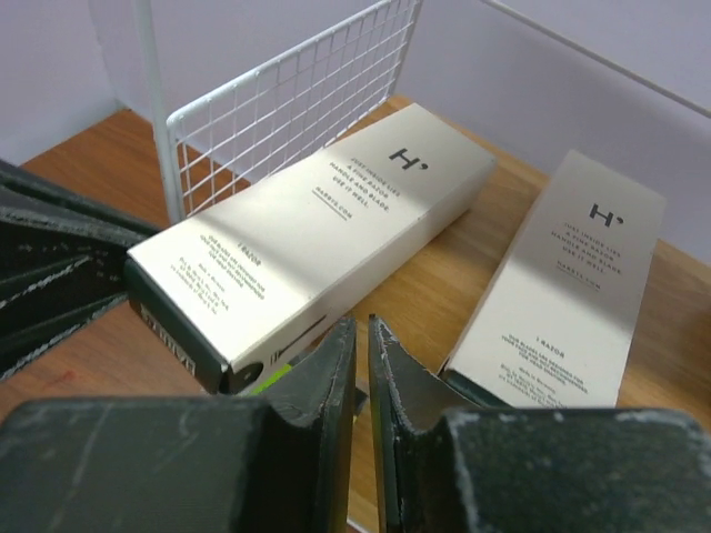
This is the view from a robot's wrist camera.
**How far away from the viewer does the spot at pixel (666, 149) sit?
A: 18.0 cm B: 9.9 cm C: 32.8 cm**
C

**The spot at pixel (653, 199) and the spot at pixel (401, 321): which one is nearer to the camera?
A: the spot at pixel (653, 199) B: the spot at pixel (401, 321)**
B

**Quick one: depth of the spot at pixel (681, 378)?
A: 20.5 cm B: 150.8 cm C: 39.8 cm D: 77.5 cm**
A

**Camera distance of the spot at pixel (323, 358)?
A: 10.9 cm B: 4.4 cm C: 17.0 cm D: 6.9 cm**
A

